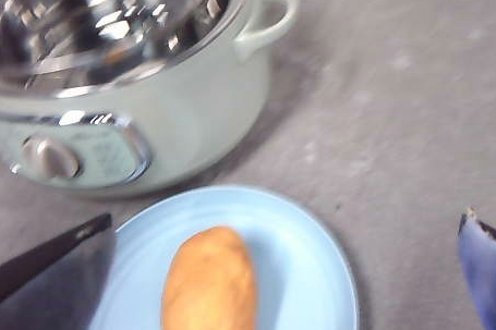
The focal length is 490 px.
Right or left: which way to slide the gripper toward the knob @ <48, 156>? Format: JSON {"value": "left"}
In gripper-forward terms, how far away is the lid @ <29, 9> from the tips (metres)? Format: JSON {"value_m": 0.328}
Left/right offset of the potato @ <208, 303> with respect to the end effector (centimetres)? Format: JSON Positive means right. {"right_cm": -4.8}
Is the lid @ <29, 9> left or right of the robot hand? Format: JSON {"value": "left"}
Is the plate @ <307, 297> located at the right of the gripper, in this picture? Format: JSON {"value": true}
